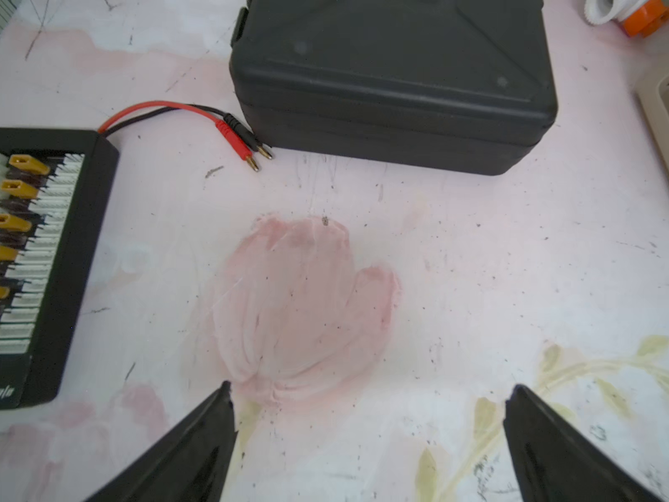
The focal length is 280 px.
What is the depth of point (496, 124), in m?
0.16
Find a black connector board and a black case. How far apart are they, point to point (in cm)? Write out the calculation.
Black connector board: at (60, 199), depth ≈ 15.8 cm
Black case: at (420, 82), depth ≈ 14.9 cm
Gap in the image plane ≈ 20.8 cm
Depth gap = 15.8 - 14.9 = 0.9 cm
Total distance = sqrt(gap in the image plane^2 + depth gap^2) = sqrt(20.8^2 + 0.9^2) = 20.8 cm
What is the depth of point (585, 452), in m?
0.07
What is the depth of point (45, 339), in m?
0.14
